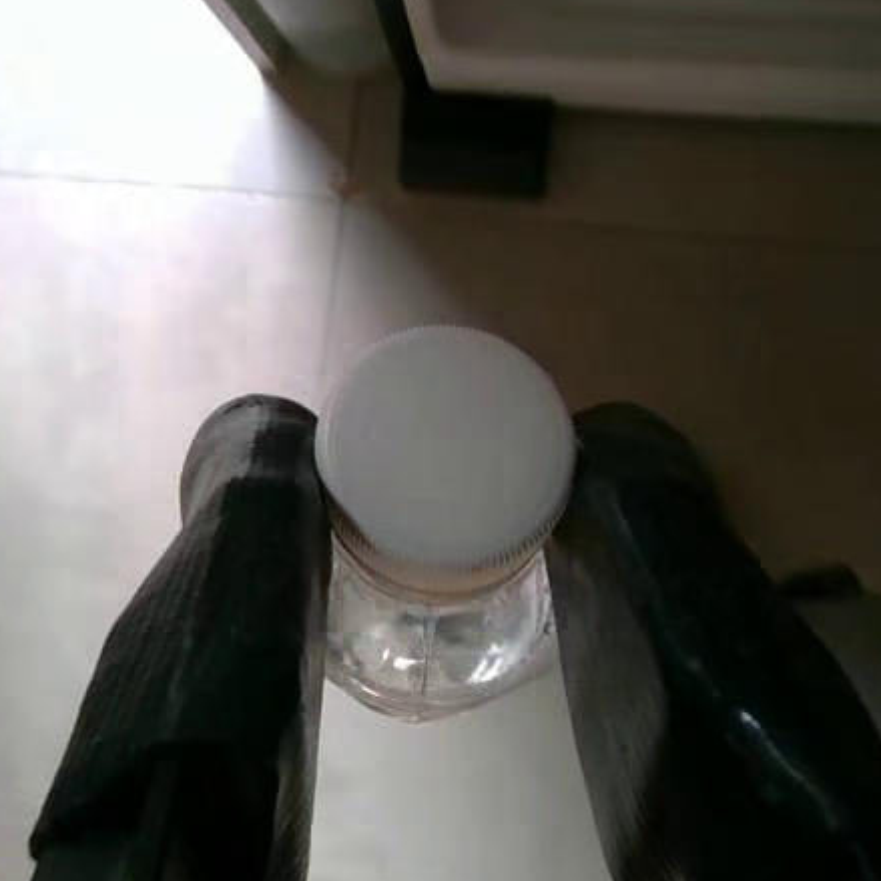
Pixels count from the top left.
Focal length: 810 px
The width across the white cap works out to 0.026 m.
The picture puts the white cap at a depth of 0.086 m.
